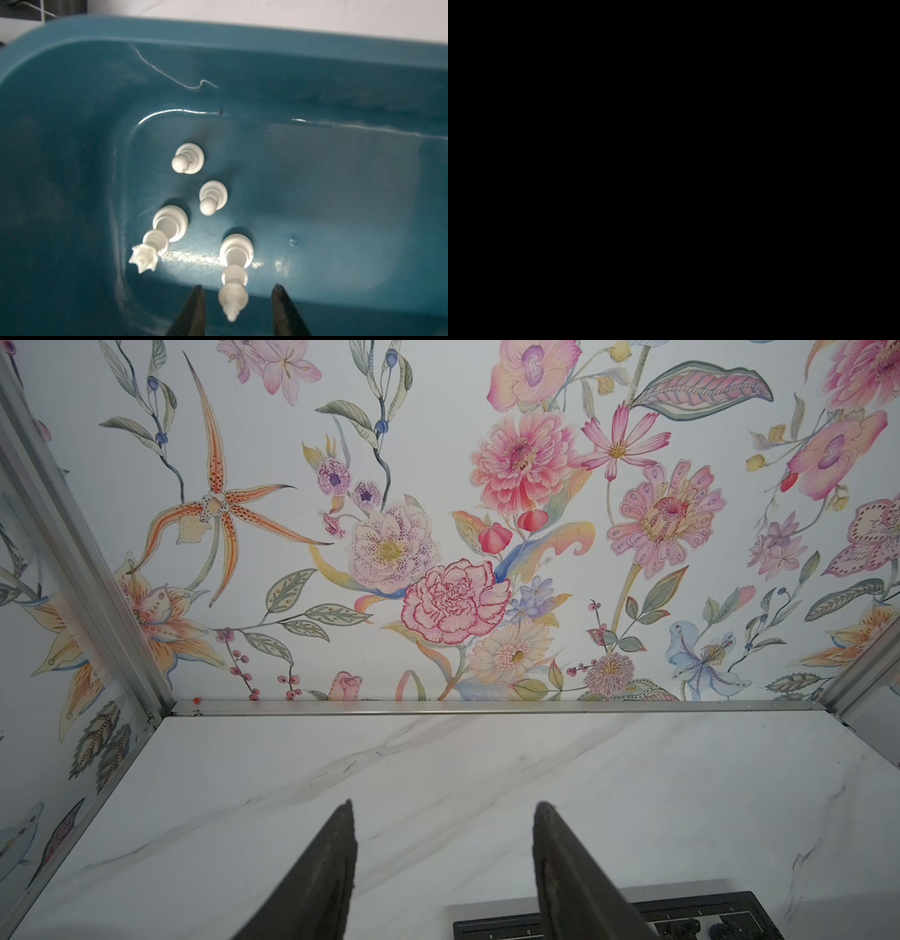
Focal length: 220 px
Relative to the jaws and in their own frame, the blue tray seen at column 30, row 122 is 7 centimetres left, 7 centimetres up and 1 centimetre forward.
